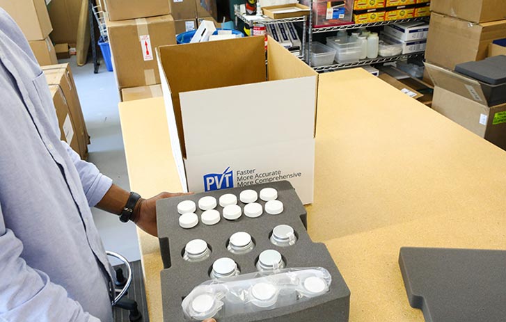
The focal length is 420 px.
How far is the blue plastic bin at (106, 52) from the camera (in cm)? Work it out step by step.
Opposite edges: (101, 37), (112, 71)
True span ~ 38.1 cm
Span in the image = sqrt((112 - 101)**2 + (71 - 37)**2) = 36 px
Depth = focal length * true span / span in the image = 420 * 38.1 / 36 = 444.5 cm
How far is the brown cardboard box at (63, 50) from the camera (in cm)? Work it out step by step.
Opposite edges: (55, 50), (69, 51)
True span ~ 18.1 cm
Span in the image = sqrt((69 - 55)**2 + (51 - 50)**2) = 14 px
Depth = focal length * true span / span in the image = 420 * 18.1 / 14 = 543.0 cm
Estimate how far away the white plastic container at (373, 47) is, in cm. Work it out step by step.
Opposite edges: (372, 32), (372, 58)
True span ~ 19.9 cm
Span in the image = 58 - 32 = 26 px
Depth = focal length * true span / span in the image = 420 * 19.9 / 26 = 321.5 cm
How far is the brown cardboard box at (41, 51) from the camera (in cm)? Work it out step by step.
Opposite edges: (28, 41), (57, 63)
True span ~ 26.1 cm
Span in the image = sqrt((57 - 28)**2 + (63 - 41)**2) = 36 px
Depth = focal length * true span / span in the image = 420 * 26.1 / 36 = 304.5 cm
